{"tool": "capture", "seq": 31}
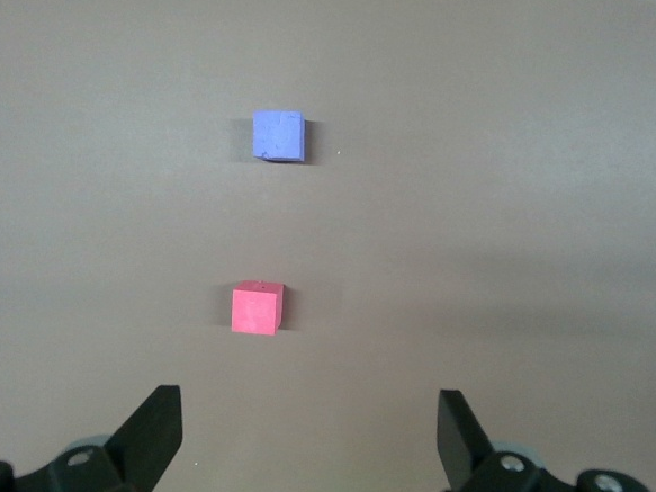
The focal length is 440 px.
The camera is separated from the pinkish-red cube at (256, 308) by 590 millimeters.
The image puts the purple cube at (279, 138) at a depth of 562 millimeters.
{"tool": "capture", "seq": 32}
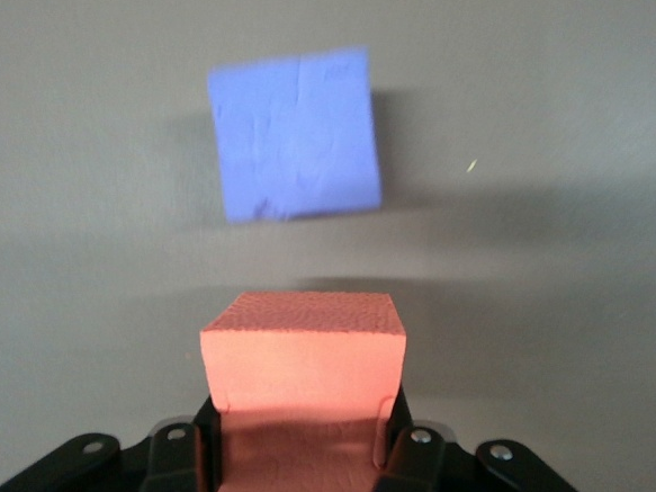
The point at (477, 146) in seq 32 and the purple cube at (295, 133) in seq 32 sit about 101 millimeters from each other.
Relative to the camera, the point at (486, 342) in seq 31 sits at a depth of 641 millimeters.
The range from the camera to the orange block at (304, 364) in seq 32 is 119 millimeters.
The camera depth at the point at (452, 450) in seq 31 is 132 millimeters.
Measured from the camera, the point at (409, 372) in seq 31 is 653 millimeters away.
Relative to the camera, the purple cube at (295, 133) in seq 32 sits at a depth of 168 millimeters.
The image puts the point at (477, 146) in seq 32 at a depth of 217 millimeters.
